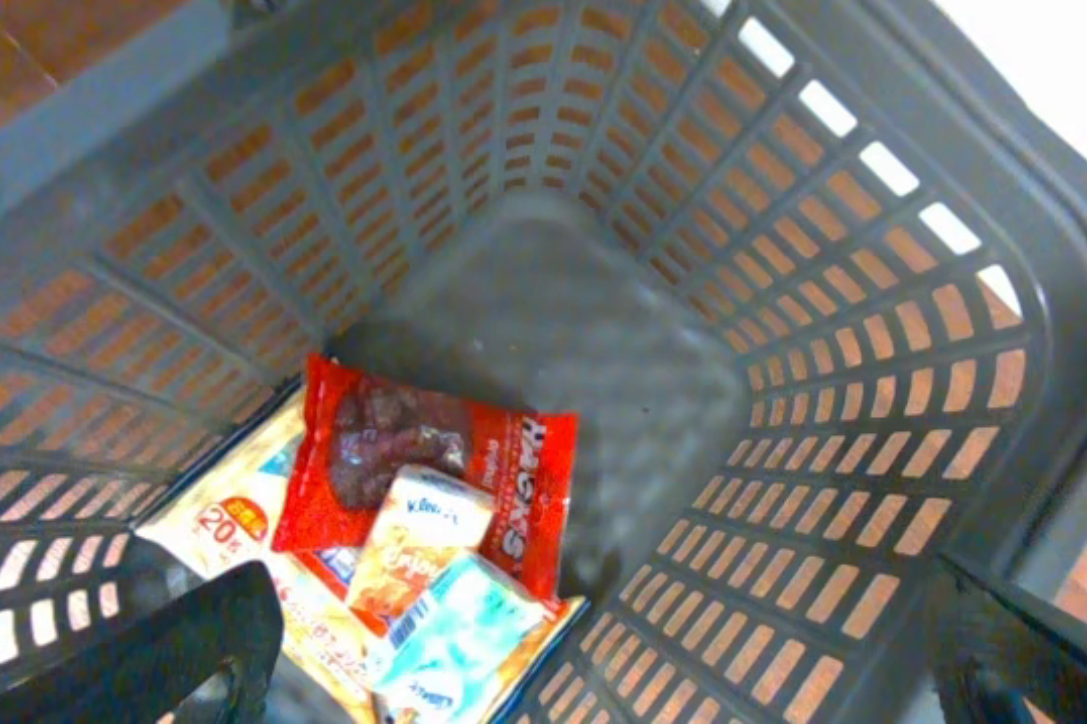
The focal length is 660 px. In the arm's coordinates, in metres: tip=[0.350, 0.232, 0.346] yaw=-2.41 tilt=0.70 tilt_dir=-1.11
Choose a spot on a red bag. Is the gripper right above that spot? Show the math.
Red bag: at (386, 424)
Spot straight below the gripper: (491, 529)
Offset right in the picture ≈ -0.059 m
Offset up in the picture ≈ 0.054 m
Picture right, in the arm's axes = (cos(yaw), sin(yaw)) = (cos(-2.41), sin(-2.41)) = (-0.744, -0.668)
Picture up, in the arm's axes = (-sin(yaw), cos(yaw)) = (0.668, -0.744)
Move = offset right * picture right + offset up * picture up = -0.059 * (-0.744, -0.668) + 0.054 * (0.668, -0.744) = (0.080, -0.001) m
Goal = tip + move = (0.350, 0.232) + (0.080, -0.001) = (0.430, 0.231) m
Distance to move = sqrt(0.080^2 + (-0.001)^2) = 0.080 m
Lined up (within 0.02 m)? 0.080 >= 0.02, so no
